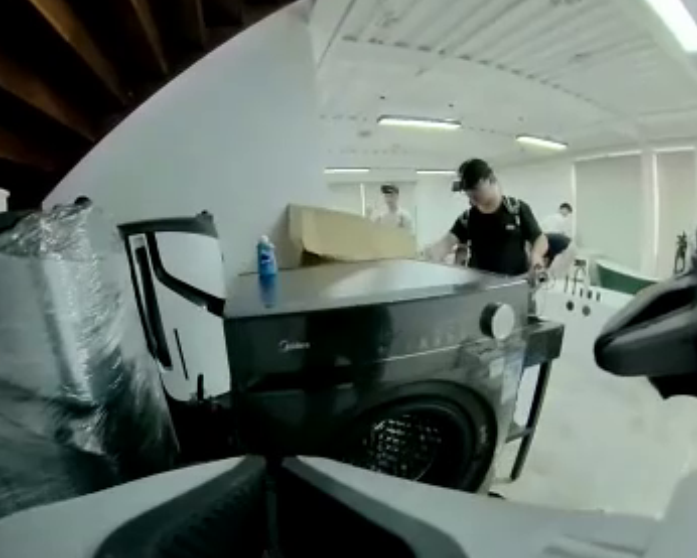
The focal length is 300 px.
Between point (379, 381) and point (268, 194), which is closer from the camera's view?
point (379, 381)

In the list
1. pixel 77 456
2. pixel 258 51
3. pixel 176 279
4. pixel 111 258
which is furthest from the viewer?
pixel 258 51

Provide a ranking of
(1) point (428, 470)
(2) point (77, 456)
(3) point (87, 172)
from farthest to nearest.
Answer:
(3) point (87, 172) → (1) point (428, 470) → (2) point (77, 456)

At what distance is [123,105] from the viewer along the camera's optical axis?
1260mm

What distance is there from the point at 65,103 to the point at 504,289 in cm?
178.2

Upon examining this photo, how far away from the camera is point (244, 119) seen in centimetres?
161.2

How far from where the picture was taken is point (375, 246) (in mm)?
1374

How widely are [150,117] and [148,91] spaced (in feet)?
0.50

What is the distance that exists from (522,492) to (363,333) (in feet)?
5.03

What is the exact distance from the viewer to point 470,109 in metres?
4.16

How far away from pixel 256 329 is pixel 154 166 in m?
1.53

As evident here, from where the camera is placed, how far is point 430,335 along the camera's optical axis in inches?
20.43

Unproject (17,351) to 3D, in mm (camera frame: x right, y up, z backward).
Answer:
(-542, -112, -309)

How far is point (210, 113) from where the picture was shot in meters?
1.52

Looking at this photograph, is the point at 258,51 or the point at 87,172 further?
the point at 258,51

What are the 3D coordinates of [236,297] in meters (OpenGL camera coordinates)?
(-0.221, -0.034, -0.578)

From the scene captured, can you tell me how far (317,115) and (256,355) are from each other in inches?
70.43

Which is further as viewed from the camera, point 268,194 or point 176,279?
point 268,194

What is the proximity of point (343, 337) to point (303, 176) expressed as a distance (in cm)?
154.1

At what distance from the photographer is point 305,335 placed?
45.5cm

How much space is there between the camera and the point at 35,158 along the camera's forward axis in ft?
3.06

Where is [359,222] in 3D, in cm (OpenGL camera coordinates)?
(5.6, 26.9, -147.7)

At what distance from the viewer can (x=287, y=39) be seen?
1.67 metres
